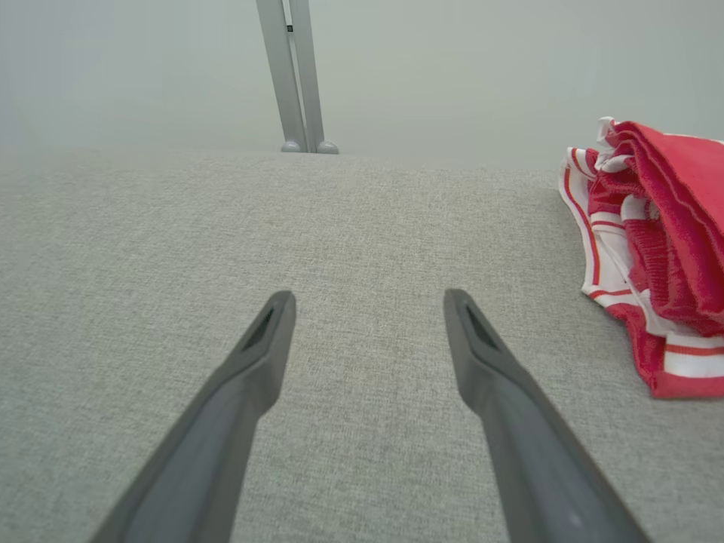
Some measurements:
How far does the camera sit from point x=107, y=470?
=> Roughly 15.8 centimeters.
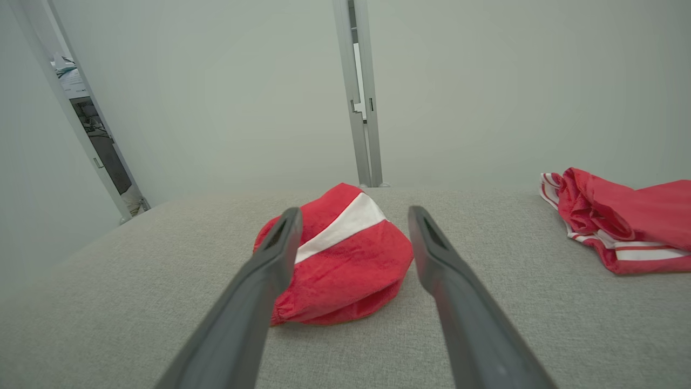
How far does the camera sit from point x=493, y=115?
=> Roughly 68.8 centimeters.
